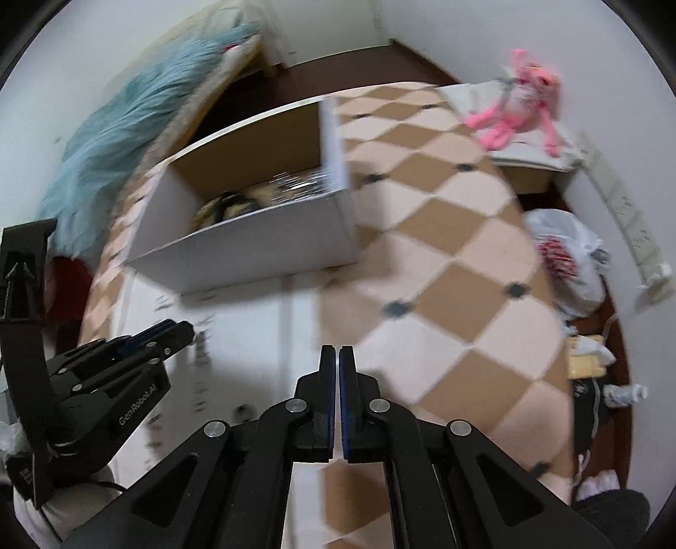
Under 20 centimeters from the camera, the box near (x=254, y=254)? Answer yes or no. -> Yes.
How far does the camera sit from the pink plush toy near (x=520, y=110) in centimeters? Reply in plain English. -> Around 45.0 centimeters.
Depth estimate for point (x=425, y=284), please. I need it in centimeters. Reply in plain English. -> It's 16.3 centimeters away.
